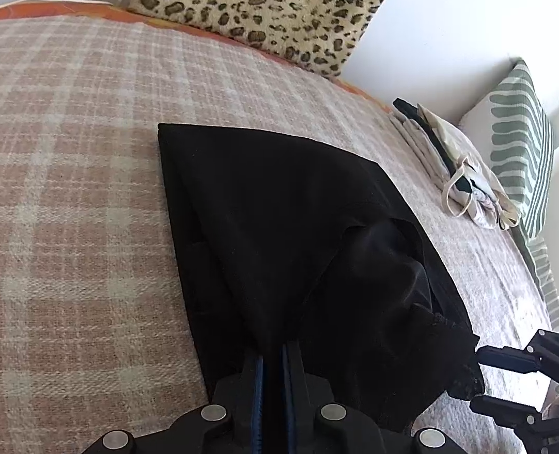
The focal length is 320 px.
Q1. Could you check which is nearer to the camera, the spot at pixel 333,228 or the spot at pixel 485,78? Use a full sentence.
A1. For the spot at pixel 333,228 versus the spot at pixel 485,78, closer to the camera is the spot at pixel 333,228.

Q2. Distance from camera to the spot at pixel 238,248: does it exceed 30 cm? (Y/N)
A2. N

Q3. Measure the spot at pixel 238,248 to the spot at pixel 485,78, straight line. Use a full sentence.
A3. A straight line from the spot at pixel 238,248 to the spot at pixel 485,78 would be 96.5 cm long.

Q4. Is the spot at pixel 516,381 in front of the spot at pixel 308,267, as seen from the camera? (Y/N)
A4. N

